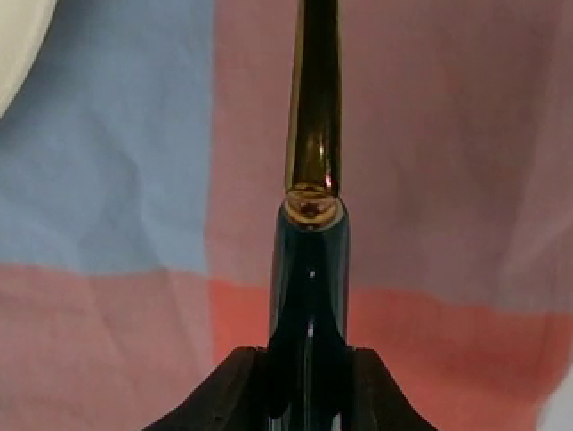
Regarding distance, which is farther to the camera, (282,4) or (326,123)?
(282,4)

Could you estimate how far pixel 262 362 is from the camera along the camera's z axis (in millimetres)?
135

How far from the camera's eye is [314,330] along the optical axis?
0.12 meters

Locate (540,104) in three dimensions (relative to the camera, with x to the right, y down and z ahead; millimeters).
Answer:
(60, -26, 163)

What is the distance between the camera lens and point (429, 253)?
185mm

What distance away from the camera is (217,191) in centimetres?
17.9

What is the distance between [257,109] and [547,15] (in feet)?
0.22

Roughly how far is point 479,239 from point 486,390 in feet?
0.18

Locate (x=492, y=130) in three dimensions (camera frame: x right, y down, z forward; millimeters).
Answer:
(49, -20, 167)

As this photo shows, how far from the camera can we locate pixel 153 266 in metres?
0.19

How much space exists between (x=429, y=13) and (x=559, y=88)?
0.04 m

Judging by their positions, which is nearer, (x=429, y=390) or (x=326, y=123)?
(x=326, y=123)

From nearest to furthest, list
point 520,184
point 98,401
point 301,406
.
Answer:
point 301,406 → point 520,184 → point 98,401

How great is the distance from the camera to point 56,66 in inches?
6.45

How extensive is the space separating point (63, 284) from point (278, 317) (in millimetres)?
93

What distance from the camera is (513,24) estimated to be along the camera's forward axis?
0.506 feet

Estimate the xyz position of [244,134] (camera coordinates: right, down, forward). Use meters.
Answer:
(-0.010, -0.019, 0.171)

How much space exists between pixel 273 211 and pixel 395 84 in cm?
4.5

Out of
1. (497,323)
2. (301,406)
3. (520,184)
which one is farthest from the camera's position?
(497,323)

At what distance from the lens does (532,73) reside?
0.522ft

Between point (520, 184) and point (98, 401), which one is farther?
point (98, 401)

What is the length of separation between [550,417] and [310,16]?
175mm

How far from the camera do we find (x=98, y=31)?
0.16 metres
